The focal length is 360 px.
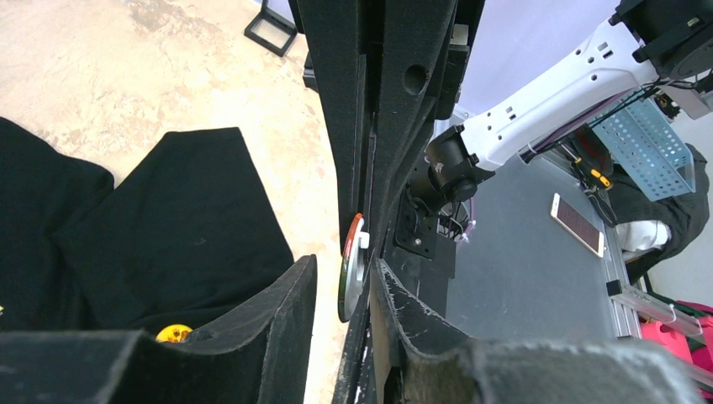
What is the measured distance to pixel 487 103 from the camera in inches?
30.47

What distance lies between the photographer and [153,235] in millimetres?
382

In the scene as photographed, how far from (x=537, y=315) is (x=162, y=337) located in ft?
1.81

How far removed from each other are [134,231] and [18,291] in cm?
10.0

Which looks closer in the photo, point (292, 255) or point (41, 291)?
point (41, 291)

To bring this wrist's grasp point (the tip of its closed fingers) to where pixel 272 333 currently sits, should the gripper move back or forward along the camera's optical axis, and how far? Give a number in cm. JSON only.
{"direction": "back", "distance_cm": 7.5}

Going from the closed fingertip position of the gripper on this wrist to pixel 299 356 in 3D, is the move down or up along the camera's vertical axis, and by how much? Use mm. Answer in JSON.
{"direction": "down", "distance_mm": 19}

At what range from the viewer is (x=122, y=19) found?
0.49 metres

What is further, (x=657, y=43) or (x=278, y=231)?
(x=278, y=231)

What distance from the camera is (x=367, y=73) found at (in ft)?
0.44

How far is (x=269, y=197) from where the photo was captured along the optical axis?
1.562 feet

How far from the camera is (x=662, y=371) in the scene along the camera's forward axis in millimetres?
32

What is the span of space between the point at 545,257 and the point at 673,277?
187.3 cm

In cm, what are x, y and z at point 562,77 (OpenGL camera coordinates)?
(21.5, 13.3, -38.2)

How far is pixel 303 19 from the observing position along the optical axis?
0.12 m

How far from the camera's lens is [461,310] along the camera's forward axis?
0.53m

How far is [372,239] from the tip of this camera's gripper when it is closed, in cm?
1.6

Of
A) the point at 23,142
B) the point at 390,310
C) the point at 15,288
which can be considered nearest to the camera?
the point at 390,310

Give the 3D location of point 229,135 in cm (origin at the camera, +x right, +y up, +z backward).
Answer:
(-17.7, 9.1, -48.8)

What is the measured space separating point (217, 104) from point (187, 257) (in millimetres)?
227

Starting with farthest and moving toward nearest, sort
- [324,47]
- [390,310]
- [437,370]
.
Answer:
[324,47] > [390,310] > [437,370]

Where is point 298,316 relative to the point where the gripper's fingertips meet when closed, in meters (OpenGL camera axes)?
(-0.010, -0.006, 0.050)

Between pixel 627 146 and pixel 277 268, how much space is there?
2.985 feet

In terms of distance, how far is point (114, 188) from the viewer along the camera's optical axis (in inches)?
15.51

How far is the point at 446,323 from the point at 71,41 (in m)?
0.57

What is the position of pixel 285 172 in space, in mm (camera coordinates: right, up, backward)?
(-105, 44, -506)
